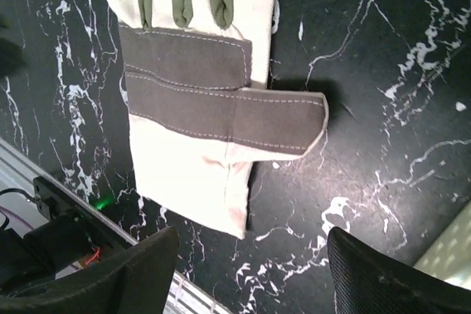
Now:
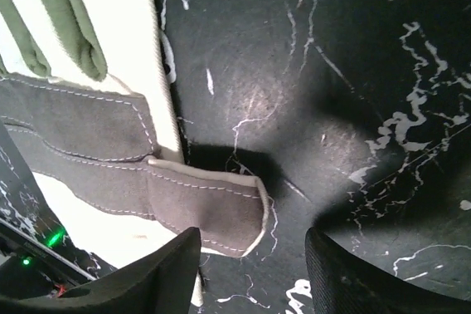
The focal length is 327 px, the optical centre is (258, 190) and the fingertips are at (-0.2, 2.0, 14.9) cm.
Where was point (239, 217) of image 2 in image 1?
[308, 118]
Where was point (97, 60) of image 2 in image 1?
[227, 14]
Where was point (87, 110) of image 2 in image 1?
[209, 49]
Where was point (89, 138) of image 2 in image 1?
[202, 71]
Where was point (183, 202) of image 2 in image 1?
[264, 115]
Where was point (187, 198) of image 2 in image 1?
[269, 111]
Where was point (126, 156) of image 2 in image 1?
[226, 86]
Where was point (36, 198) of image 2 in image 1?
[111, 151]
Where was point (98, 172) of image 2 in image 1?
[199, 99]
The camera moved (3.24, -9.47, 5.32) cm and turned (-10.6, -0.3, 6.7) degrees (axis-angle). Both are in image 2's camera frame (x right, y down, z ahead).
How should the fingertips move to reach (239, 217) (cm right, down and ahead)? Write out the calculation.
Match in image 1: (308, 118)
Lens distortion: small
With the camera's turn undone = (308, 118) rotated by (10.6, 0.3, -6.7) degrees = (300, 45)
Disparity in y = 45 - 217 = -172 px
Pixels from centre = 45 - 190 = -145 px
Depth = (focal length * move down - pixels from centre * move ahead) / disparity = (327 * (-9.47) - (-145) * 5.32) / (-172) = (-3096.69 - (-771.4)) / (-172) = -2325.29 / (-172) = 13.5 cm
Right of the camera = (x - centre x) * depth / focal length = (239 - 258) * 13.5 / 327 = -0.8 cm
Down from the camera = (y - centre y) * depth / focal length = (217 - 190) * 13.5 / 327 = 1.1 cm
Offset = (right, down, depth) - fingertips = (-0.8, 1.1, 13.5) - (-0.2, 2.0, 14.9) = (-0.6, -0.9, -1.4) cm
Is that point where the fingertips would close? maybe
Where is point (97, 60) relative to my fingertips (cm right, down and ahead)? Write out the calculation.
Match in image 1: (227, 14)
Lens distortion: small
With the camera's turn undone = (227, 14) rotated by (10.6, 0.3, -6.7) degrees = (198, -68)
Disparity in y = -68 - 60 = -128 px
Pixels from centre = -68 - 190 = -258 px
Depth = (focal length * move down - pixels from centre * move ahead) / disparity = (327 * (-9.47) - (-258) * 5.32) / (-128) = (-3096.69 - (-1372.56)) / (-128) = -1724.13 / (-128) = 13.5 cm
Right of the camera = (x - centre x) * depth / focal length = (97 - 258) * 13.5 / 327 = -6.6 cm
Down from the camera = (y - centre y) * depth / focal length = (60 - 190) * 13.5 / 327 = -5.4 cm
Offset = (right, down, depth) - fingertips = (-6.6, -5.4, 13.5) - (-0.2, 2.0, 14.9) = (-6.4, -7.4, -1.4) cm
Is that point where the fingertips would close? no
